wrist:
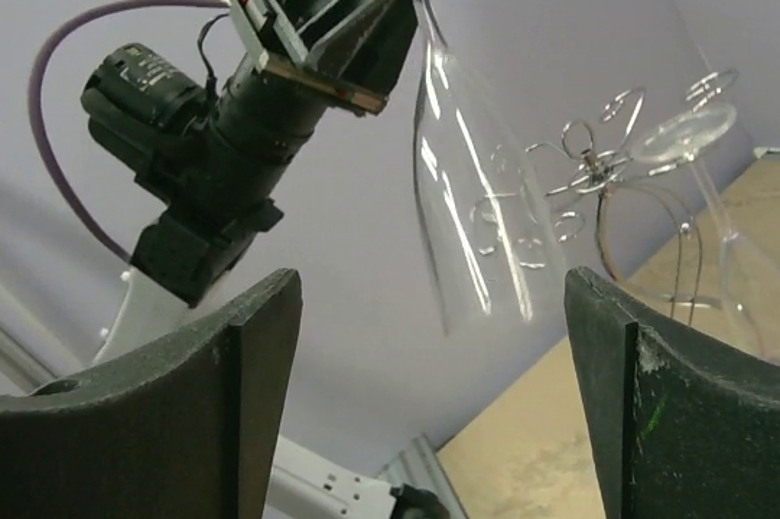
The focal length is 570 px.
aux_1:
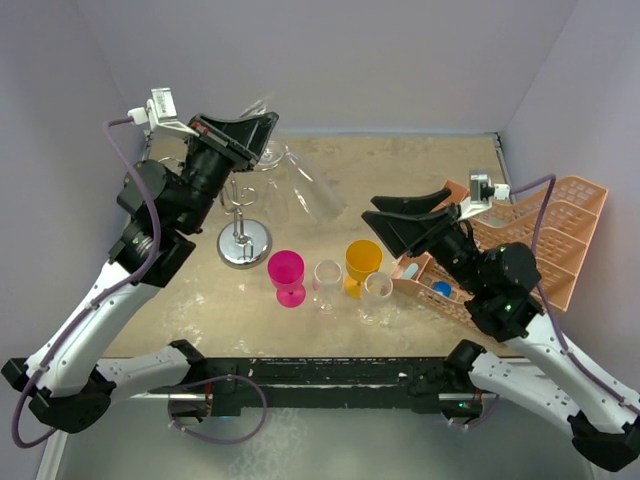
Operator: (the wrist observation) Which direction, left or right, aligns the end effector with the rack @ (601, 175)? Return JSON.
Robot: {"estimate": "right"}
